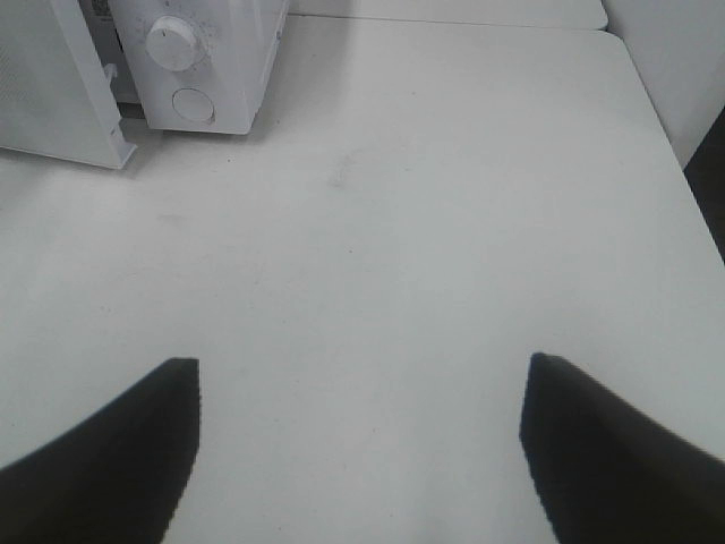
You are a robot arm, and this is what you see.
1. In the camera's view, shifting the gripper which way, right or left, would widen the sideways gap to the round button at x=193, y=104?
Right.
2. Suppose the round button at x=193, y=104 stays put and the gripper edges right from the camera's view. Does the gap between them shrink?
No.
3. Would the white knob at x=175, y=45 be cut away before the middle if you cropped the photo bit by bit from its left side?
Yes.
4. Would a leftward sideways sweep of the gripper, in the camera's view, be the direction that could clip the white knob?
Yes.
